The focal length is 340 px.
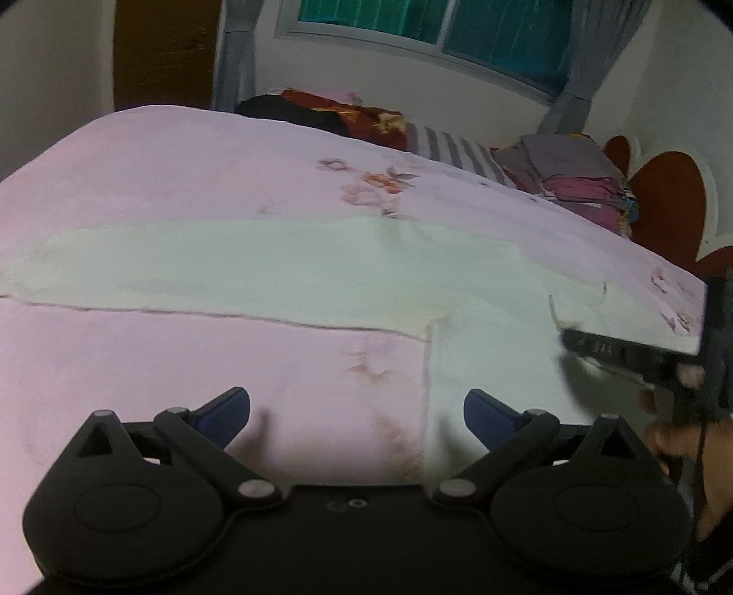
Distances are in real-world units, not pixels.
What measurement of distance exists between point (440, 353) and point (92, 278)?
275 millimetres

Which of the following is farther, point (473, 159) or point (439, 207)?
point (473, 159)

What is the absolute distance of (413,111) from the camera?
4.985 ft

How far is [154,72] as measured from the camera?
1.307 metres

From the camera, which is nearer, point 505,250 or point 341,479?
point 341,479

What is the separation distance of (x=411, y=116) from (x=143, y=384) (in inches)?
69.44

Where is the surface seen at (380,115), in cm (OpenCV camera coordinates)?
(7.7, -73.5, 113.3)

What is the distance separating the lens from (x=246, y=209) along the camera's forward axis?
0.975 feet

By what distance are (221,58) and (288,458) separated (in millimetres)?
1798

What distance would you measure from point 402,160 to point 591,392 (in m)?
0.376

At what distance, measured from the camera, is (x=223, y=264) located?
0.246m

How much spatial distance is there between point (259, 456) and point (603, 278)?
17.66 inches

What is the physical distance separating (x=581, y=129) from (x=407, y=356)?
1.931 metres

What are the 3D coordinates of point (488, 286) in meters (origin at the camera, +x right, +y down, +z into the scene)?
(0.118, -0.022, 0.295)

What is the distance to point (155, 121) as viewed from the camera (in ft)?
1.331

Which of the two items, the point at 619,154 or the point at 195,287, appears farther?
the point at 619,154

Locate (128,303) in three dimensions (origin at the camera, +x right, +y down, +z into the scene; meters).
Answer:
(-0.165, -0.004, 0.203)

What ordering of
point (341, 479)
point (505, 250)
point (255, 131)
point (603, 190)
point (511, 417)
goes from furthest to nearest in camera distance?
1. point (603, 190)
2. point (255, 131)
3. point (505, 250)
4. point (341, 479)
5. point (511, 417)

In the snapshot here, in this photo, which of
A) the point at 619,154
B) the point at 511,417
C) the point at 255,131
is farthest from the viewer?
the point at 619,154

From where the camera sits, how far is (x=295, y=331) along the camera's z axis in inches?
8.70

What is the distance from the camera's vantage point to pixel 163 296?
214mm

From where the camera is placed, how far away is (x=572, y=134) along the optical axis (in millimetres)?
1310

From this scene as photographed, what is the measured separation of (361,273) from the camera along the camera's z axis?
0.888 feet
